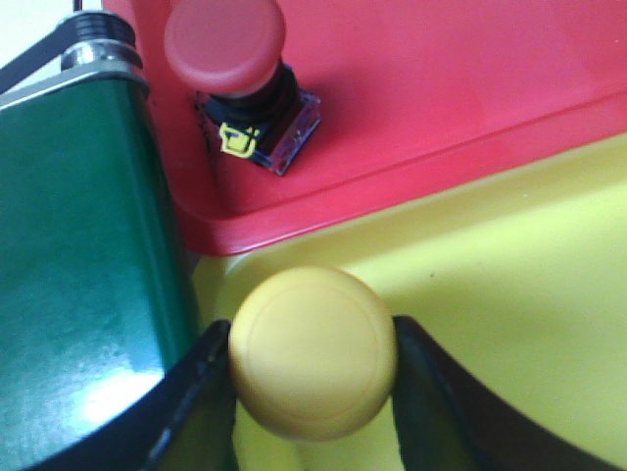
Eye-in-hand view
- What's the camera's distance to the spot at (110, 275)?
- 14.5 cm
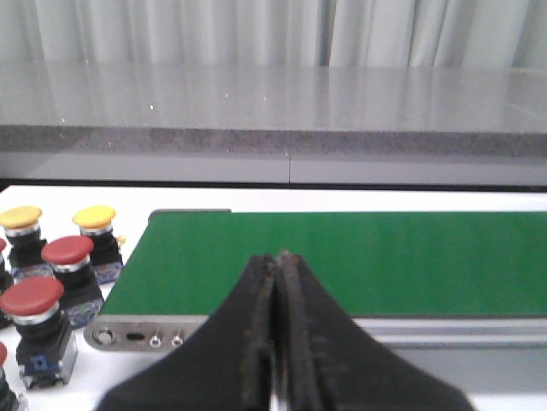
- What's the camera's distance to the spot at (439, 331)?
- 27.7 cm
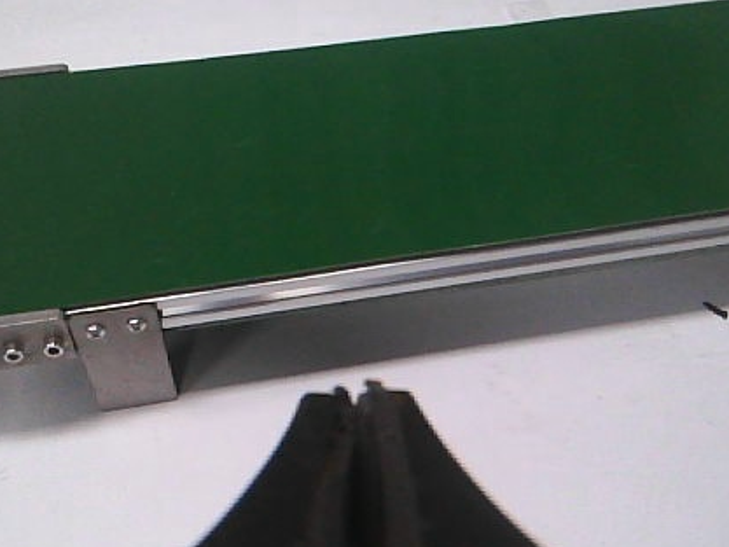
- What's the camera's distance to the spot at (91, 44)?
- 54.8 cm
